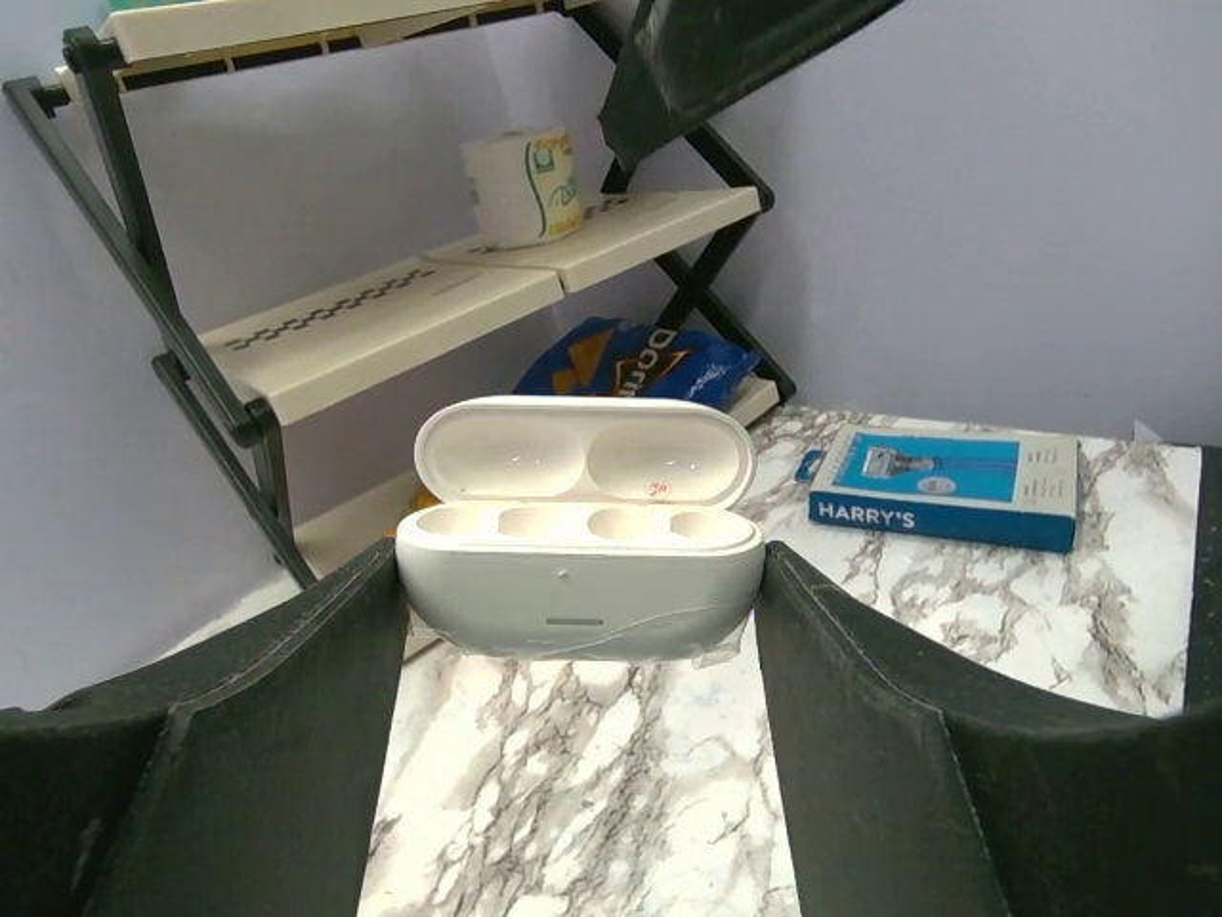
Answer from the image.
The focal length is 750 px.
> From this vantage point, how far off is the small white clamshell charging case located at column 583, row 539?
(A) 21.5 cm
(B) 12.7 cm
(B)
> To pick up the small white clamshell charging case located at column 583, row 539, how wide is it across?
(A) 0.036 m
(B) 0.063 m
(B)
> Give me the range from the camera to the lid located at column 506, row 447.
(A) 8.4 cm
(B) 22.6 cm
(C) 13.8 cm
(C)
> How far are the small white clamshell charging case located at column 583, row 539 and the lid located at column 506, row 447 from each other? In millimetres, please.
24 mm
